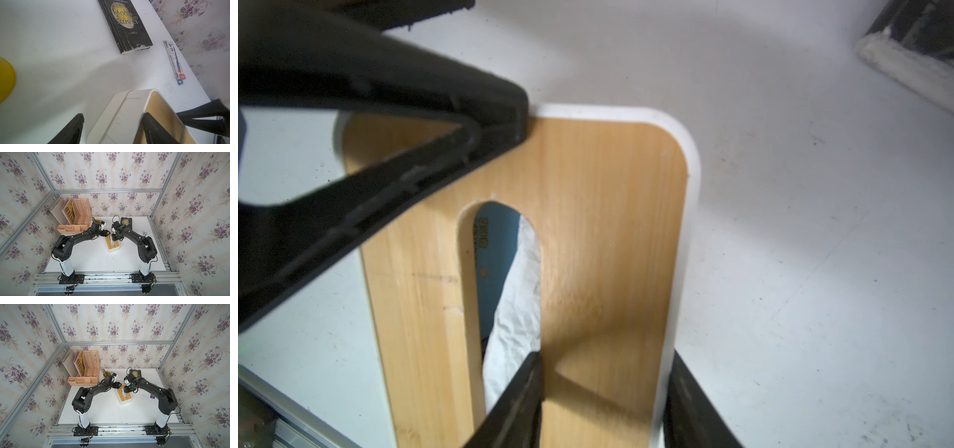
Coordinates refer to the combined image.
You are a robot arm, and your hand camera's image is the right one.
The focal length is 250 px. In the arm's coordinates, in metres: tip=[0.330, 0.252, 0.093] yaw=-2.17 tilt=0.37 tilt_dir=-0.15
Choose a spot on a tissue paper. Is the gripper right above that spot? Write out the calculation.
Tissue paper: pixel (515, 298)
Where the gripper would land: (600, 366)
Error right in the picture ~ -0.039 m
Error up in the picture ~ 0.018 m
Picture right, in the arm's axes = (cos(yaw), sin(yaw)) = (cos(-2.17), sin(-2.17)) = (-0.564, -0.826)
Picture up, in the arm's axes = (-sin(yaw), cos(yaw)) = (0.826, -0.564)
Move = error right * picture right + error up * picture up = -0.039 * (-0.564, -0.826) + 0.018 * (0.826, -0.564) = (0.037, 0.022) m
Target = tip + move = (0.330, 0.252) + (0.037, 0.022) = (0.367, 0.274) m
Length of the move = sqrt(0.037**2 + 0.022**2) = 0.043 m
Lined up (within 0.02 m)? 0.043 >= 0.02, so no
